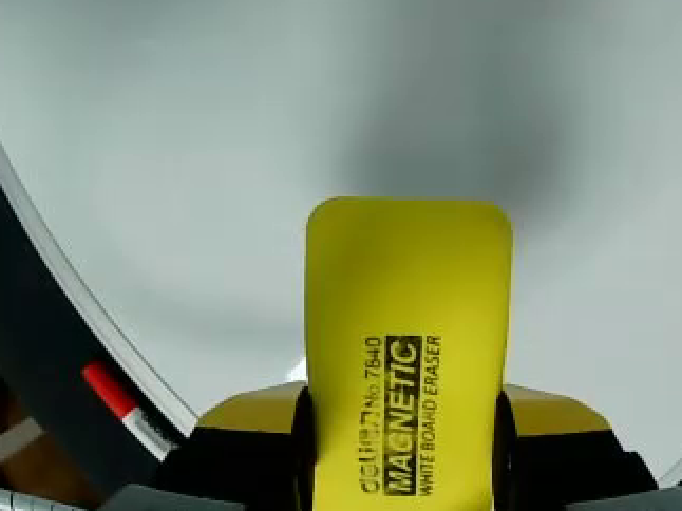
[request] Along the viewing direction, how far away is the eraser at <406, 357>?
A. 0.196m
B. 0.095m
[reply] B
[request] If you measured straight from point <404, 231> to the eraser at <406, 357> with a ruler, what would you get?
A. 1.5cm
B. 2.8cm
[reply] B
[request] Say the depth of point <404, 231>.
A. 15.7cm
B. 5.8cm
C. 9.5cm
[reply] C
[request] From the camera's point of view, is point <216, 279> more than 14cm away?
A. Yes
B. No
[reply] A
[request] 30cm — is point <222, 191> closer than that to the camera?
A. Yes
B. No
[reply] A
